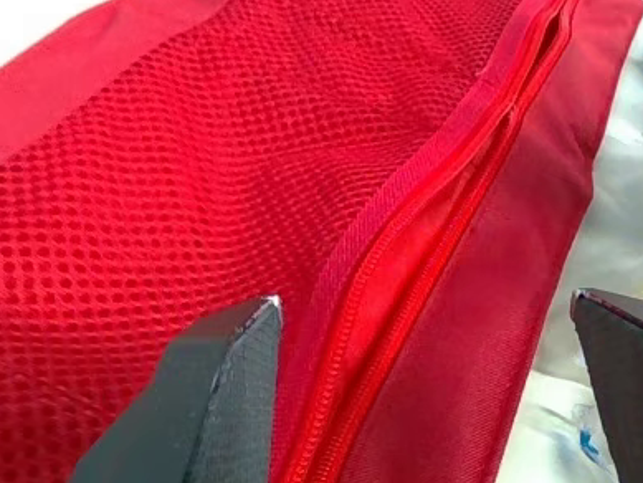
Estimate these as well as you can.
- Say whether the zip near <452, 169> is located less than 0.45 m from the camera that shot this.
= yes
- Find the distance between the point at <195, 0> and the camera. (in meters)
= 0.225
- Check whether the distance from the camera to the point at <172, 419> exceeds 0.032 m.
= yes
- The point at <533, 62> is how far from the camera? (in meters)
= 0.238
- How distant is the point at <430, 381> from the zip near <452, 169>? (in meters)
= 0.064
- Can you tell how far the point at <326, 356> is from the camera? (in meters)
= 0.142
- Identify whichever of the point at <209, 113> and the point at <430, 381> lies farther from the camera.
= point at <209, 113>
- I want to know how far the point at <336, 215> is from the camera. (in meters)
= 0.169
